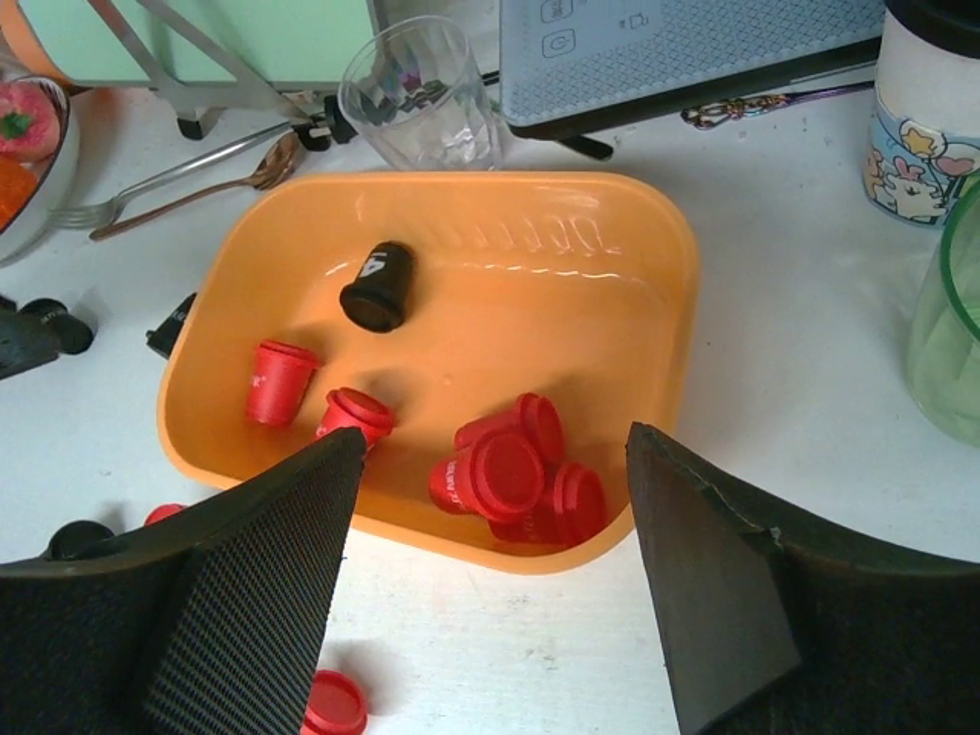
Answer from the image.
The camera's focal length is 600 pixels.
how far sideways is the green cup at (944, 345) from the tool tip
It's 14.4 cm to the right.

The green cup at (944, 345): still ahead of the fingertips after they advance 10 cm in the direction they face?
no

